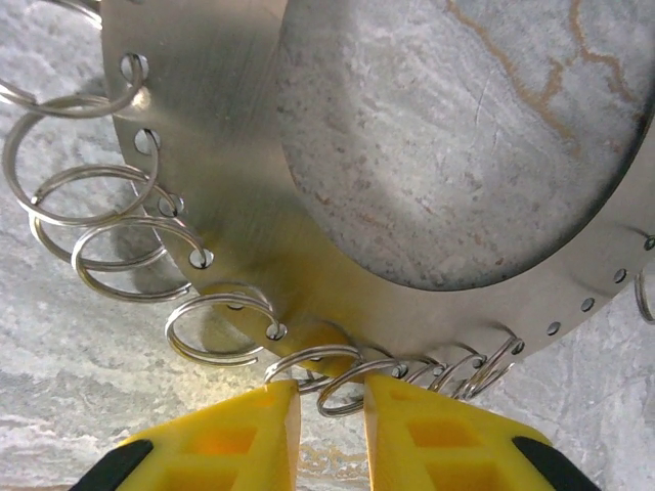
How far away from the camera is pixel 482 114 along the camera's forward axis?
84mm

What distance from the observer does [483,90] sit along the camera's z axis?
0.268 feet

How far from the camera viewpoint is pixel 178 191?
0.074m

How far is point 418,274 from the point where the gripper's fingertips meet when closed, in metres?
0.035

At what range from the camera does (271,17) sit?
0.068 meters

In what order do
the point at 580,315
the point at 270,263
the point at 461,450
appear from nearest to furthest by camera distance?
the point at 461,450
the point at 270,263
the point at 580,315

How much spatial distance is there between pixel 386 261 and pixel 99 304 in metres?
0.061

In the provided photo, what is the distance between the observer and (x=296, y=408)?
0.285 ft

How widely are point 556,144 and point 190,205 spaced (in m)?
0.081

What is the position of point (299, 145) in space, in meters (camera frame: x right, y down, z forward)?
(-0.006, -0.019, 0.078)

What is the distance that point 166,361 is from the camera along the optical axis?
0.088 m

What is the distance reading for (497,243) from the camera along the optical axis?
3.81 inches

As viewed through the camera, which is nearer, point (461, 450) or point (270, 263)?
point (461, 450)

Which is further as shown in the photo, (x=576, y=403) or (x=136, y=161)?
(x=576, y=403)

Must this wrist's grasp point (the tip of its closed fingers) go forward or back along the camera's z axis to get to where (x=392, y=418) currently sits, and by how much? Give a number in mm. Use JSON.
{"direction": "back", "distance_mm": 23}

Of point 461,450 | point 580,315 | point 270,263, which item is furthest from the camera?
point 580,315

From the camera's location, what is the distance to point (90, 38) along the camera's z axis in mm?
64

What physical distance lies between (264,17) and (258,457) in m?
0.072

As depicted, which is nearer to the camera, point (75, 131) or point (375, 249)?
point (75, 131)

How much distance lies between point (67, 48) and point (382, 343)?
3.33 inches

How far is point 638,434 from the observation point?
14.1 cm

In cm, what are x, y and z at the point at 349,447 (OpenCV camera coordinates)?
(0.6, 5.6, 11.1)

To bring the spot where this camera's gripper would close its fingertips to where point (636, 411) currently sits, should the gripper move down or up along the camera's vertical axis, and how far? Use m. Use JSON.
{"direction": "down", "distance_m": 0.021}

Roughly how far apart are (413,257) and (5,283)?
0.083 metres

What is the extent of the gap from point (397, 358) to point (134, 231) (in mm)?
66

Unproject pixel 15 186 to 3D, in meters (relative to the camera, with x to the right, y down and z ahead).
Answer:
(-0.055, -0.010, 0.069)

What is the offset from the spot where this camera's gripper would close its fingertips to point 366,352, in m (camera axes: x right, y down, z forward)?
(0.008, -0.010, 0.003)
